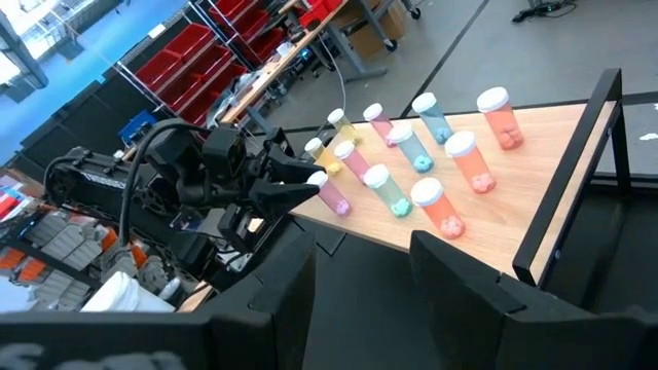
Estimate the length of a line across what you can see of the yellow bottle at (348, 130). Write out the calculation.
Actual size ≈ 6.5 cm
Opposite edges: (332, 111), (358, 142)
Apparent size = √((358 − 332)² + (142 − 111)²) = 40 px
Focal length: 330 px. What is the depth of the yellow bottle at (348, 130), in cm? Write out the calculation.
Depth = focal length × actual size ÷ apparent size = 330 × 6.5 ÷ 40 = 53.6 cm
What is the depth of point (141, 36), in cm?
404.4
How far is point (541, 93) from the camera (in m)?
1.86
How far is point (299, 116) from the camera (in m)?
3.99
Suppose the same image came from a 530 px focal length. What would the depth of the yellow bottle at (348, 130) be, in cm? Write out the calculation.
Depth = focal length × actual size ÷ apparent size = 530 × 6.5 ÷ 40 = 86.1 cm
